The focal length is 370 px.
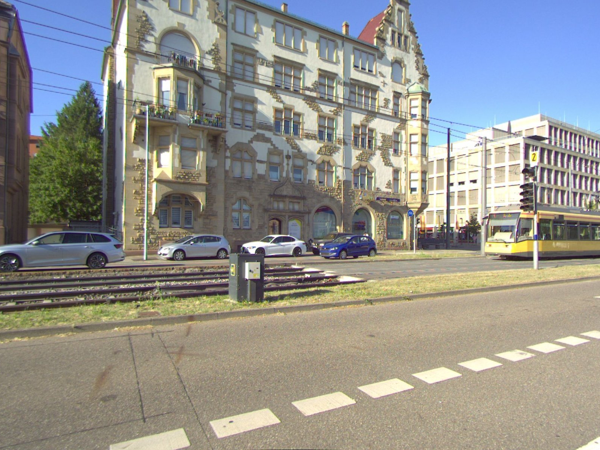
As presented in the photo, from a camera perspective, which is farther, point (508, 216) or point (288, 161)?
point (288, 161)

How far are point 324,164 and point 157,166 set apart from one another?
46.0ft

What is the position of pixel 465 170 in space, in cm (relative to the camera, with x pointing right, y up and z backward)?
(3499, 1104, -7844)

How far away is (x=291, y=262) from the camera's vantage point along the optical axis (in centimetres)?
1667

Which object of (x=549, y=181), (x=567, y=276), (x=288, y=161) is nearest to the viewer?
(x=567, y=276)

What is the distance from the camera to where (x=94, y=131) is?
48.2 metres

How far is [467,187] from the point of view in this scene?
7802 centimetres

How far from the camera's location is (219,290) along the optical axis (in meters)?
9.05

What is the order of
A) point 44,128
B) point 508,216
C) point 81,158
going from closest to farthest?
point 508,216 → point 81,158 → point 44,128

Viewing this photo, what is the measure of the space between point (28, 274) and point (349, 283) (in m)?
10.0

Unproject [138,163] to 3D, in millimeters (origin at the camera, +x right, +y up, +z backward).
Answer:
(-10402, 3825, -23757)

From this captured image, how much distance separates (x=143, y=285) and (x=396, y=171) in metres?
31.1

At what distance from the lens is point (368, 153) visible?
34.6 meters

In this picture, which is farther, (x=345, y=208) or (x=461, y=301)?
(x=345, y=208)

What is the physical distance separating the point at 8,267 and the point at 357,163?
26.8m

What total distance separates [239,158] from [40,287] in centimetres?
1997

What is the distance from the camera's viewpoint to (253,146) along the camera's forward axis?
28.5 metres

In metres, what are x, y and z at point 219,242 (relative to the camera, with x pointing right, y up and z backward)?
(-4.83, -1.04, -22.25)

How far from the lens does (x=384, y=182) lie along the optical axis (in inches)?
1408

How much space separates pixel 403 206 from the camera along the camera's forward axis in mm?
36928

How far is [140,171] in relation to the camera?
936 inches

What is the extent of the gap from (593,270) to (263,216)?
67.6 ft

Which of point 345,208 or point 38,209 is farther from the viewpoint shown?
point 38,209
